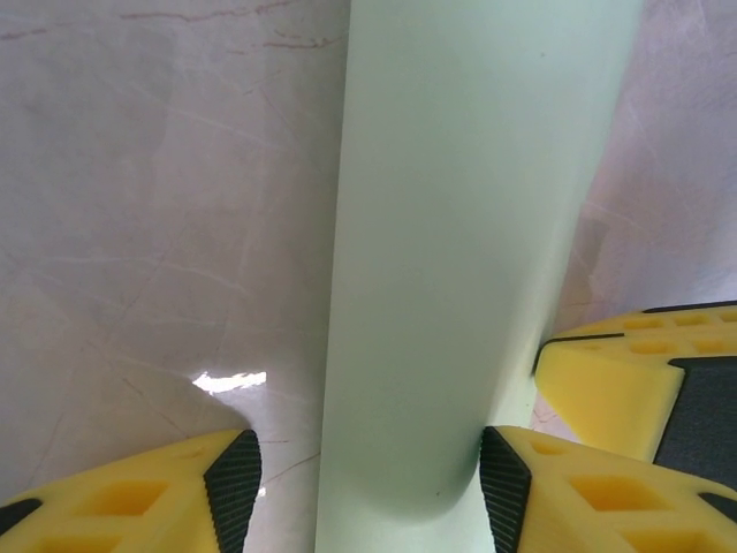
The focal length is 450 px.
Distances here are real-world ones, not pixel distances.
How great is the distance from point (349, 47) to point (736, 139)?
0.521 ft

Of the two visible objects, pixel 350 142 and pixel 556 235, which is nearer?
pixel 350 142

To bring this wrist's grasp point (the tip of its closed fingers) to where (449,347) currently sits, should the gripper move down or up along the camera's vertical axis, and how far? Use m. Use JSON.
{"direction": "up", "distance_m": 0.018}

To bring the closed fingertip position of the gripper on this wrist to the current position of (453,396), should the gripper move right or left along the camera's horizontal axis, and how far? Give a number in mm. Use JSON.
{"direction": "right", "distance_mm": 23}

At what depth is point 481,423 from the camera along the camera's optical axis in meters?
0.133

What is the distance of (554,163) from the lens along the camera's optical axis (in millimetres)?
111

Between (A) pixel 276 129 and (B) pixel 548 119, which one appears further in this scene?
(B) pixel 548 119

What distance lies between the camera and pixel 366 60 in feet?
0.254

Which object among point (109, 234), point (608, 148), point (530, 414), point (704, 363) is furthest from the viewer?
point (530, 414)

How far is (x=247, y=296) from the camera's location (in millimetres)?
81

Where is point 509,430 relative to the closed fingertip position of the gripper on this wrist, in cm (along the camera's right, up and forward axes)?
(2.7, 0.7, -0.9)

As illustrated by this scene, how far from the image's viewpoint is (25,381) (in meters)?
0.067

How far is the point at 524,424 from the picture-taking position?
146 millimetres

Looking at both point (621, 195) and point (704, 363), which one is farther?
point (621, 195)

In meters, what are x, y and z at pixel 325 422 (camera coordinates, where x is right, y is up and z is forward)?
(-0.008, -0.032, 0.099)

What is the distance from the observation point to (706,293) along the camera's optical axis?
0.627ft

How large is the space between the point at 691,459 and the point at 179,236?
0.119 m

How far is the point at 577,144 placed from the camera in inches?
4.48

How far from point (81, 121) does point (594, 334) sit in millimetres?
135

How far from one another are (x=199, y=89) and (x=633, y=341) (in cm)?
12.1

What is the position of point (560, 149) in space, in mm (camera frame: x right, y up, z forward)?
(49, 32, 111)

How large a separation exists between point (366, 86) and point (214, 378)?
0.059 meters

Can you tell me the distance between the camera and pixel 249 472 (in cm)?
8.8

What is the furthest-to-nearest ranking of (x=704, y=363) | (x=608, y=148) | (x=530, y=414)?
1. (x=530, y=414)
2. (x=608, y=148)
3. (x=704, y=363)

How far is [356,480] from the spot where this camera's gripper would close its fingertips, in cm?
2.2

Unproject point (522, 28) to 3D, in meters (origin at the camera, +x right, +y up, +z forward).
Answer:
(0.033, 0.051, 0.091)
